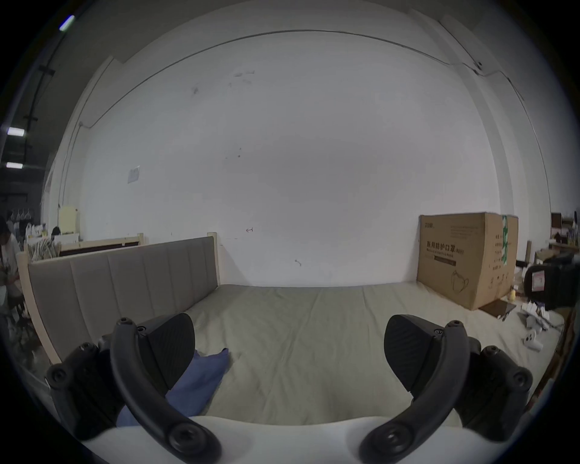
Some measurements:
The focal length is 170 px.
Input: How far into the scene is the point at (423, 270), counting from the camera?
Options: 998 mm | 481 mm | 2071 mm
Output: 998 mm
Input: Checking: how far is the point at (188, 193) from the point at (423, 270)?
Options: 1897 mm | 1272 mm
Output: 1897 mm
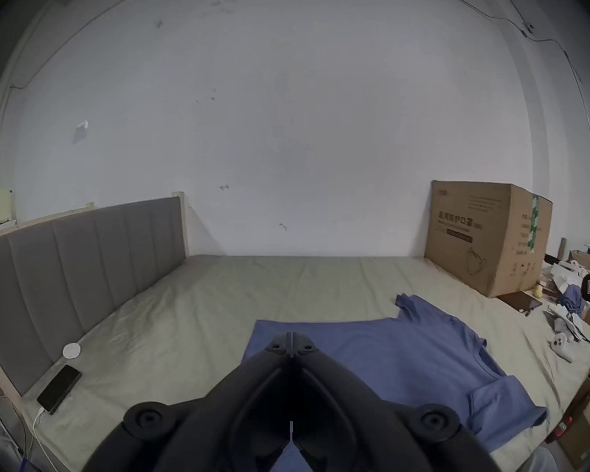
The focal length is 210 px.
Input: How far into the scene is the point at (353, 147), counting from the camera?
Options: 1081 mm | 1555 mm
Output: 1081 mm
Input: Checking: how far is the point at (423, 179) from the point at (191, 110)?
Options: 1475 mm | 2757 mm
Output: 1475 mm
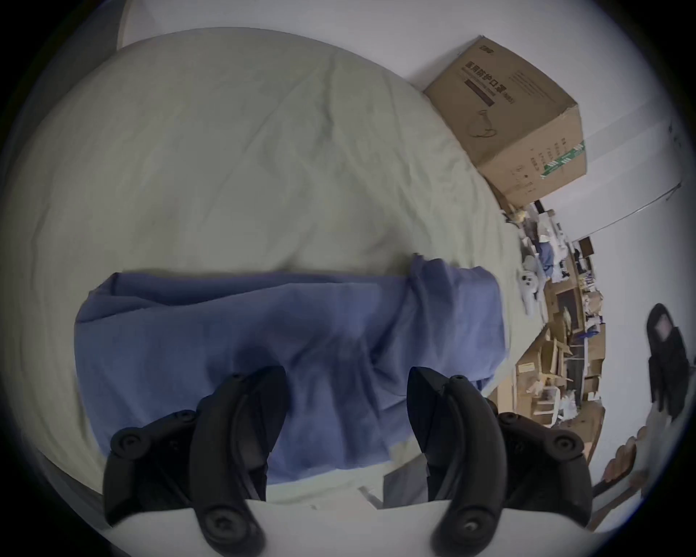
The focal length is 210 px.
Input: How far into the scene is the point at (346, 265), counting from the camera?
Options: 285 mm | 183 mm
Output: 183 mm
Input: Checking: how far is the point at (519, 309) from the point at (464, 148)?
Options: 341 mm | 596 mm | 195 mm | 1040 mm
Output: 596 mm
